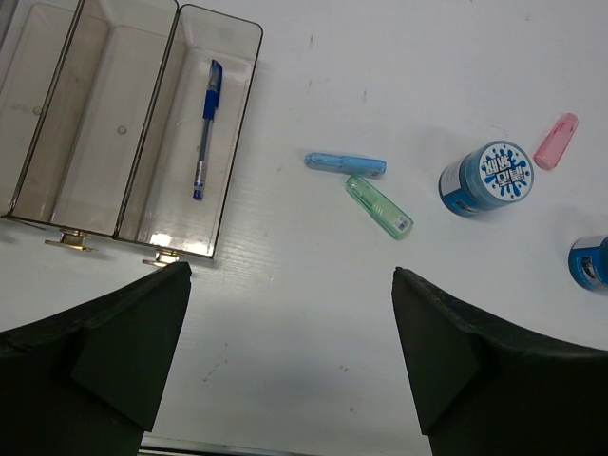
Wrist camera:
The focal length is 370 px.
[request] lateral offset of the blue pen at <216, 71> from the end effector's fingertips. Roughly is fine. Reply in plain English.
[reply] Measured left/right from the fingertips, the blue pen at <216, 71> sits 3 inches to the left.
[request] How deep is the blue pen at <216, 71> relative to the fingertips, in the gripper's pointing direction? Roughly is fine. Reply in plain English.
[reply] The fingertips would draw level with the blue pen at <216, 71> after a forward move of 11 inches.
